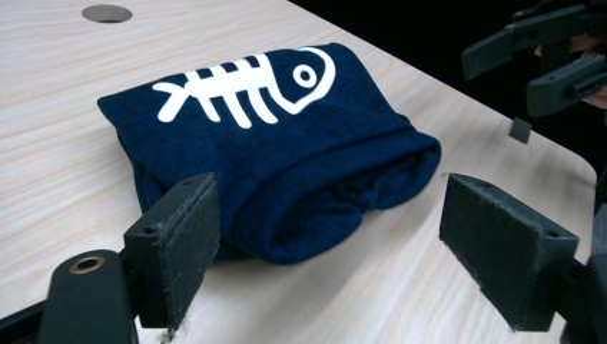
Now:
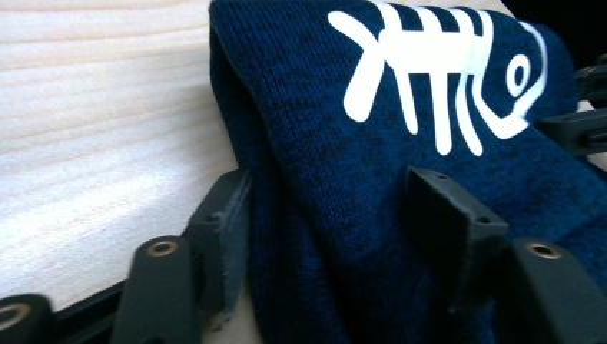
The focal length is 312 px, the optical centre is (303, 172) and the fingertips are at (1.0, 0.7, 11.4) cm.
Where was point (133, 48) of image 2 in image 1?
[79, 134]
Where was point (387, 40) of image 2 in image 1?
[190, 86]
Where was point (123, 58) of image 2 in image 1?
[74, 140]
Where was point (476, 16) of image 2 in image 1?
[253, 59]
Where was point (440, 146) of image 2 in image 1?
[242, 125]
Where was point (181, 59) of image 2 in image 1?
[106, 132]
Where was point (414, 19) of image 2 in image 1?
[207, 73]
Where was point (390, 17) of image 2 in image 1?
[191, 76]
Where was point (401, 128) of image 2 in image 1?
[204, 119]
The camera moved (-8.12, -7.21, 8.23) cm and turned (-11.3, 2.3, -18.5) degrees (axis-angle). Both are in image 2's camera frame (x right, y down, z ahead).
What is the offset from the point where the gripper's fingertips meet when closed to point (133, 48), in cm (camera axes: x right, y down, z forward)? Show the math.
Same point in image 1: (79, 134)
Lens distortion: small
Without the rotation = (79, 134) rotated by (11.3, -2.3, 18.5) degrees = (80, -12)
Parallax in y = -12 - 48 = -60 px
Pixels from centre = -12 - 172 = -184 px
Depth = (focal length × move down - pixels from centre × move ahead) / parallax = (312 × (-7.21) - (-184) × 8.23) / (-60) = (-2249.52 - (-1514.32)) / (-60) = -735.2 / (-60) = 12.3 cm
Right of the camera = (x - centre x) × depth / focal length = (133 - 303) × 12.3 / 312 = -6.7 cm
Down from the camera = (y - centre y) × depth / focal length = (48 - 172) × 12.3 / 312 = -4.9 cm
From the fingertips = (right, down, depth) - fingertips = (-6.7, -4.9, 12.3) - (1.0, 0.7, 11.4) = (-7.7, -5.6, 0.9) cm
Between the fingers? no
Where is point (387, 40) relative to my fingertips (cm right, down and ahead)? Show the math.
Same point in image 1: (190, 86)
Lens distortion: small
Without the rotation = (190, 86) rotated by (11.3, -2.3, 18.5) degrees = (212, -24)
Parallax in x = 212 - 387 = -175 px
Pixels from centre = 212 - 303 = -91 px
Depth = (focal length × move right - pixels from centre × move ahead) / parallax = (312 × (-8.12) - (-91) × 8.23) / (-175) = (-2533.44 - (-748.93)) / (-175) = -1784.51 / (-175) = 10.2 cm
Right of the camera = (x - centre x) × depth / focal length = (387 - 303) × 10.2 / 312 = 2.7 cm
Down from the camera = (y - centre y) × depth / focal length = (40 - 172) × 10.2 / 312 = -4.3 cm
From the fingertips = (right, down, depth) - fingertips = (2.7, -4.3, 10.2) - (1.0, 0.7, 11.4) = (1.7, -5.0, -1.2) cm
Between the fingers? no
